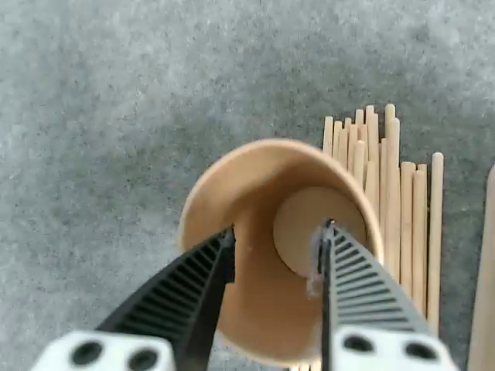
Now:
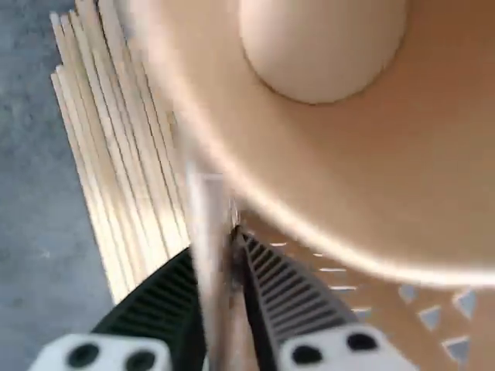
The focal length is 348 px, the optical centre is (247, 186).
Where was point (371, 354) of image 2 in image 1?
on the gripper
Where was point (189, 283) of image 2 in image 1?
on the gripper
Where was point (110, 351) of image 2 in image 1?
on the gripper
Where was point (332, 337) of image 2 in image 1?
on the gripper
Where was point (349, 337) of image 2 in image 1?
on the gripper
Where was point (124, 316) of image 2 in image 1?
on the gripper
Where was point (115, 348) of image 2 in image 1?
on the gripper
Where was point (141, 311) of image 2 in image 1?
on the gripper
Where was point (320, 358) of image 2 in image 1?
on the gripper
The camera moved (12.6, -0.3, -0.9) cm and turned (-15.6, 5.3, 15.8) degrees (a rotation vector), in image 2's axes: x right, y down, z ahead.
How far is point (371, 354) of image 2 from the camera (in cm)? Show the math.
Match in image 1: it moves with the camera, so can't triangulate
Depth by eye ≈ 7.2 cm
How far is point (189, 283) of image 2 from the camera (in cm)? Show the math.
Match in image 1: it moves with the camera, so can't triangulate
Depth by eye ≈ 10.1 cm
